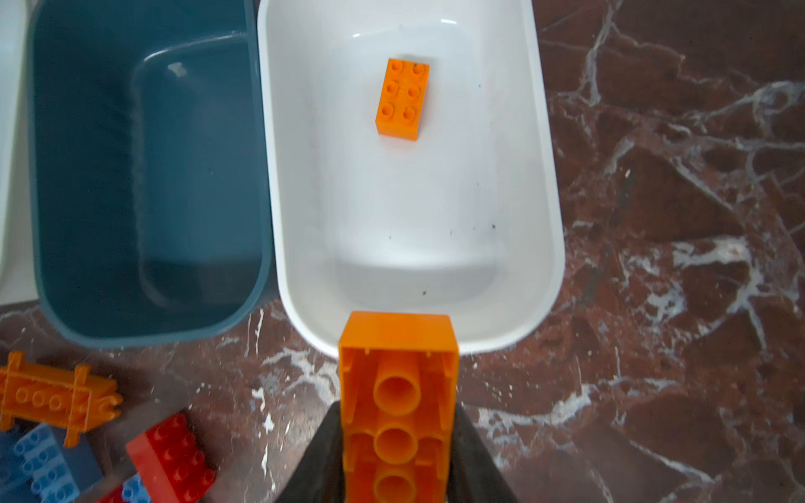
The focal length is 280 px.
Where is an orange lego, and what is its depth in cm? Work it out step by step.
Position in the image: (398, 351)
Endpoints: (341, 407), (454, 407)
Size in pixels = 454 - 341 = 113 px
True size ≈ 3.0 cm
Depth = focal length * true size / size in pixels = 280 * 3.0 / 113 = 7.4 cm
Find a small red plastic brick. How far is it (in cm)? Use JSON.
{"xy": [166, 456], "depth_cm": 21.3}
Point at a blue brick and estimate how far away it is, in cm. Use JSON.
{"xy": [63, 470], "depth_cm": 23.1}
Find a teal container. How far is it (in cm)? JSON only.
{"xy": [152, 208], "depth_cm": 24.8}
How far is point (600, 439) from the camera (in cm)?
20.8
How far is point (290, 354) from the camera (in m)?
0.234
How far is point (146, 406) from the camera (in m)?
0.246
